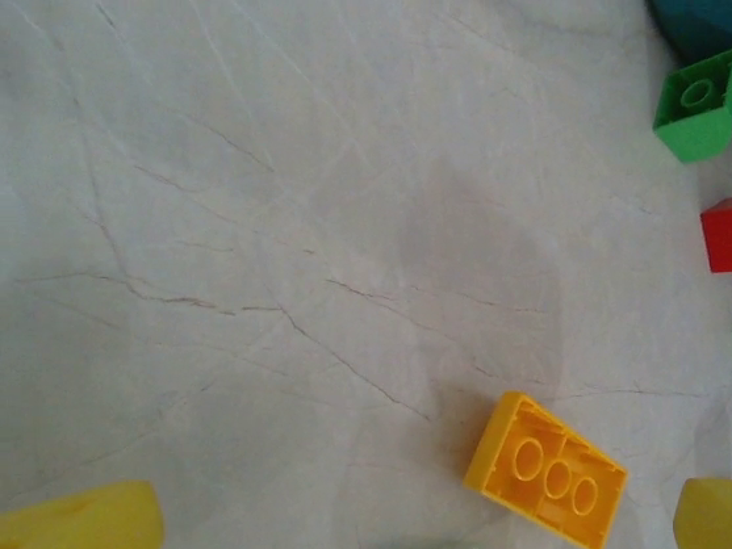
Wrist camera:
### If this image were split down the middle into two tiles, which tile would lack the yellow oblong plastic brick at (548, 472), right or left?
Left

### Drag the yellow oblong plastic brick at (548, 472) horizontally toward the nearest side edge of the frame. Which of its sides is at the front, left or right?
Right

